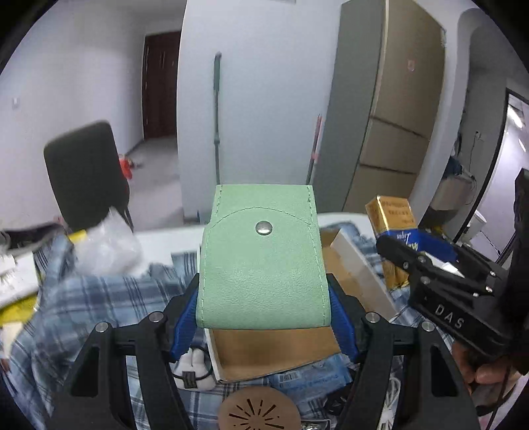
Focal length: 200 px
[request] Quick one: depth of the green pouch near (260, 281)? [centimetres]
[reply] The green pouch near (260, 281) sits about 10.2 centimetres away.
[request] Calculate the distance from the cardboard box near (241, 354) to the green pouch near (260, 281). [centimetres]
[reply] Estimated: 15.0 centimetres.
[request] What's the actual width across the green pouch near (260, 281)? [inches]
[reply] Approximately 2.7 inches.
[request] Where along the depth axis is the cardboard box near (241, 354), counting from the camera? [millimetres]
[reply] About 192 millimetres.
